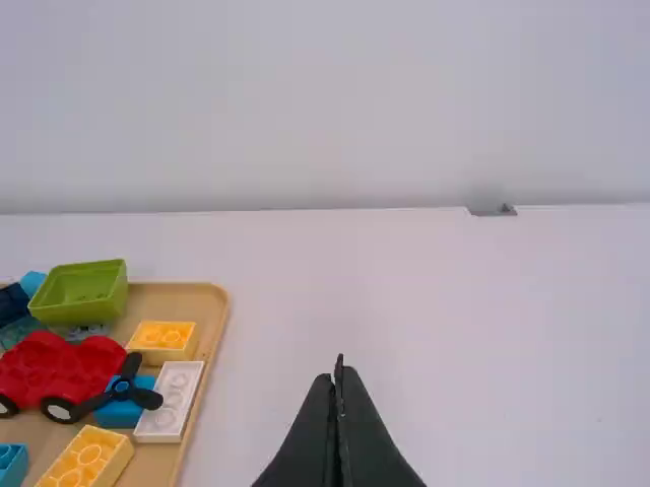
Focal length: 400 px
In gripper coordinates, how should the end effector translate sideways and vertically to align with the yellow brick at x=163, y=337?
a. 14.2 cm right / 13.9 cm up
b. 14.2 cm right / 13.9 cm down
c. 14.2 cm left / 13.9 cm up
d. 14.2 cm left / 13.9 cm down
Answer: d.
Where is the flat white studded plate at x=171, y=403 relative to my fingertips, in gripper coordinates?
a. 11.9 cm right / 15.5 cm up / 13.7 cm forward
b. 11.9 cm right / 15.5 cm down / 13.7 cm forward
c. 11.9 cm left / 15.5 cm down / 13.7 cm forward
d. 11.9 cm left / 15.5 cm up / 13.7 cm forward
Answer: c.
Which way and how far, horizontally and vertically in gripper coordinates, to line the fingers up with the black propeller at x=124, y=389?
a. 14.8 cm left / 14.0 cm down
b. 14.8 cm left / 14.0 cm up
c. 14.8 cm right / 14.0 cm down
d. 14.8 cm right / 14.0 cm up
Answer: a.
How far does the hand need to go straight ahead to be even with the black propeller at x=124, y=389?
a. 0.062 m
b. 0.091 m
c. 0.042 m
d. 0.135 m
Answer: d.
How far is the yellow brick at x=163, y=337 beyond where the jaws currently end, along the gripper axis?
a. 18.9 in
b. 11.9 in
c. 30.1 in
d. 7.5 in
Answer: d.
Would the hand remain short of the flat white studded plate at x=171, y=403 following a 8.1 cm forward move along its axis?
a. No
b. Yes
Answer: b.
